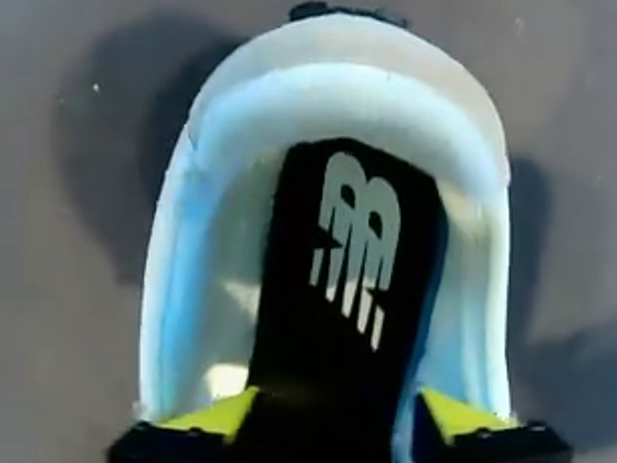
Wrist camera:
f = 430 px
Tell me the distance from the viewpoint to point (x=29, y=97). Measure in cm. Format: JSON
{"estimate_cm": 16.2}
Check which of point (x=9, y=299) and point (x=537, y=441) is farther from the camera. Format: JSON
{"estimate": "point (x=9, y=299)"}
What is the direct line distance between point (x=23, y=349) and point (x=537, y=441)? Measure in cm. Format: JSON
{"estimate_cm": 23.1}
